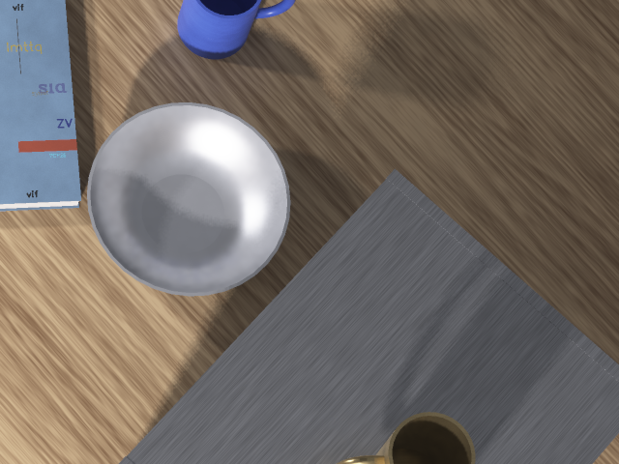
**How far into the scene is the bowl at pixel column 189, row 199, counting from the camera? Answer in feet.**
9 feet.

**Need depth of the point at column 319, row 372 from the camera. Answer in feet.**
8 feet.

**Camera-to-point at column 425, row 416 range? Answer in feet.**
7 feet.

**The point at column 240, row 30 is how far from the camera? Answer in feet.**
9 feet.

